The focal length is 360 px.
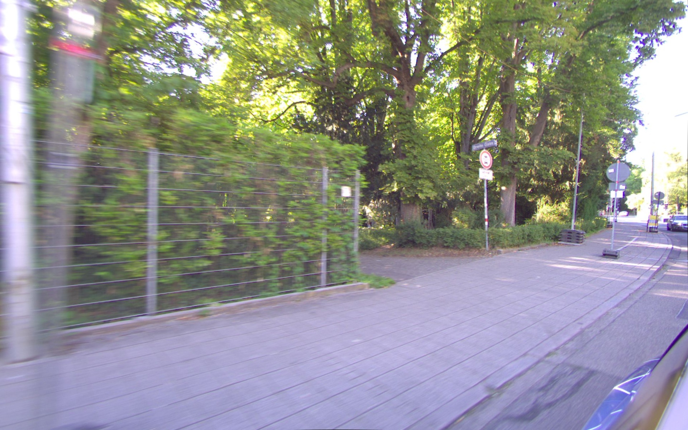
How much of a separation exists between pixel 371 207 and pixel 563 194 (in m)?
12.6

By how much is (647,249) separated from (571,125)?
5.50 m

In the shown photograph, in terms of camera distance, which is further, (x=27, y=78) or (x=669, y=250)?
(x=669, y=250)

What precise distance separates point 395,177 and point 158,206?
35.0 feet

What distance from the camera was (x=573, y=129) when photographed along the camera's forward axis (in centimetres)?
1733

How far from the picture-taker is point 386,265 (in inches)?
362

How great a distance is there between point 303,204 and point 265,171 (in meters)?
0.87

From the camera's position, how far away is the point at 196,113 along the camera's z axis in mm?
4584

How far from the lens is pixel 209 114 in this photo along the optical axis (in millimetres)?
4648

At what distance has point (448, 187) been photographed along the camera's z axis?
1475cm

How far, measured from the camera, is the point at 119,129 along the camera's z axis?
13.0 ft

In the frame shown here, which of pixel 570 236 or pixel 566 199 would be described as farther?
pixel 566 199

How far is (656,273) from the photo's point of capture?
28.3ft

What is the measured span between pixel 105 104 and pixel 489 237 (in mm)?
10559

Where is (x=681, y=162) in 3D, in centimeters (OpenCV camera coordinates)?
(6529, -884, 6786)

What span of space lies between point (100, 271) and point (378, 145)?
585 inches

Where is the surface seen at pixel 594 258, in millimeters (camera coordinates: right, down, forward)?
(7248, 1311, 10099)

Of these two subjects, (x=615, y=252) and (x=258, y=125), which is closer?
(x=258, y=125)

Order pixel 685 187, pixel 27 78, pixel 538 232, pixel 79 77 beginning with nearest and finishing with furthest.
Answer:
pixel 79 77 → pixel 27 78 → pixel 538 232 → pixel 685 187

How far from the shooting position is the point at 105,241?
157 inches

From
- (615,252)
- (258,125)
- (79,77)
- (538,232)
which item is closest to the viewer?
(79,77)

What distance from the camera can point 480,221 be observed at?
48.2ft

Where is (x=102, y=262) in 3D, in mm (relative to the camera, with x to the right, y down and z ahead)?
(-2650, 555, 3980)
